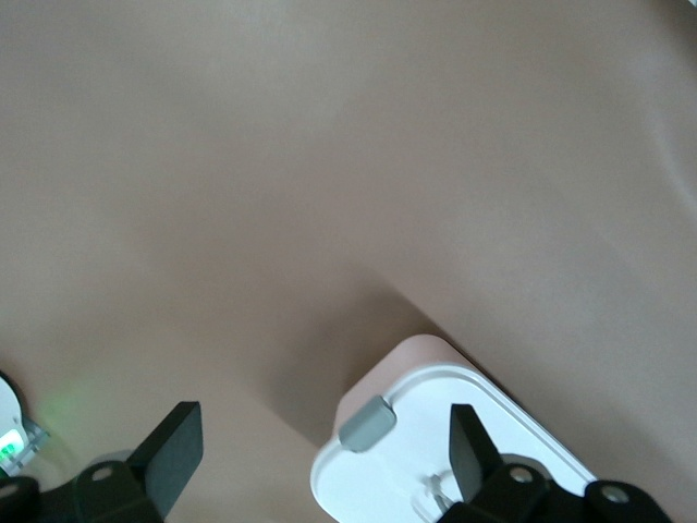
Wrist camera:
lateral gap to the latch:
2.4 cm right.
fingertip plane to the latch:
25.8 cm.
